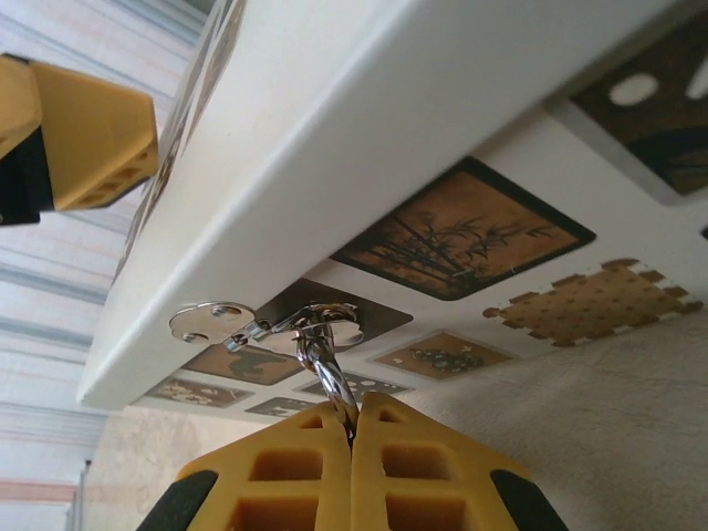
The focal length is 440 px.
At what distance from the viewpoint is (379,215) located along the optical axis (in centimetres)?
5.9

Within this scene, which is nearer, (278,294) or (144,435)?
(278,294)

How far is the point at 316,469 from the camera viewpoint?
73 mm

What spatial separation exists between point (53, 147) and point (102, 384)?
10.2cm

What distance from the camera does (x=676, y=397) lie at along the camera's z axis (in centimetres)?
8.0

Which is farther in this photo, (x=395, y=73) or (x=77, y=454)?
(x=77, y=454)

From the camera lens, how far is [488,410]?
4.39 inches

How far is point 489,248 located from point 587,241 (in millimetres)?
14

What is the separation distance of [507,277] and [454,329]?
0.073ft

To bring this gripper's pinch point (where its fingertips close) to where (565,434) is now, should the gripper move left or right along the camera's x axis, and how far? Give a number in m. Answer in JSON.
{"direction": "right", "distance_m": 0.046}

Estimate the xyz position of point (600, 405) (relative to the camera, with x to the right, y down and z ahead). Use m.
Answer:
(0.052, 0.030, 0.090)

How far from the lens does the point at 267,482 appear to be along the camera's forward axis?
0.062 metres

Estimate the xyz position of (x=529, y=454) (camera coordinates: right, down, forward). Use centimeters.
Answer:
(4.1, 4.4, 9.9)

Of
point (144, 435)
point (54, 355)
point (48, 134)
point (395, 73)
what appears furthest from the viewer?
point (54, 355)

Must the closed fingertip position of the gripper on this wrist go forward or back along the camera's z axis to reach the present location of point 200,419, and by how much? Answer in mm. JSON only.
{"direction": "forward", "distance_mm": 197}

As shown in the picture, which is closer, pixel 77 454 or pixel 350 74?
pixel 350 74

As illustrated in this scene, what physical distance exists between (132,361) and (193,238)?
0.055 metres

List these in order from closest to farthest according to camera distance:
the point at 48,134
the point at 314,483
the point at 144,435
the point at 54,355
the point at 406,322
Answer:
the point at 314,483 < the point at 406,322 < the point at 48,134 < the point at 144,435 < the point at 54,355

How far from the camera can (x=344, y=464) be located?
66mm

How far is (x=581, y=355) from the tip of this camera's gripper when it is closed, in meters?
0.052

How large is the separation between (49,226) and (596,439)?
0.752 meters

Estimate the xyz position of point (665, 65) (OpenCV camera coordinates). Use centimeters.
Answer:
(2.9, -1.8, 4.0)

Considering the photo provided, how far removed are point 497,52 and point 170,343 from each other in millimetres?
86

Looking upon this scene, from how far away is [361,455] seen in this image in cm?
6.8

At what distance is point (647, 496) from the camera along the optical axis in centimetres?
7.9

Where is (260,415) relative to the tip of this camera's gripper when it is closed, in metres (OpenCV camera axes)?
(-0.034, 0.022, 0.065)

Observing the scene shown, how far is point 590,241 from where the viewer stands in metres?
0.063
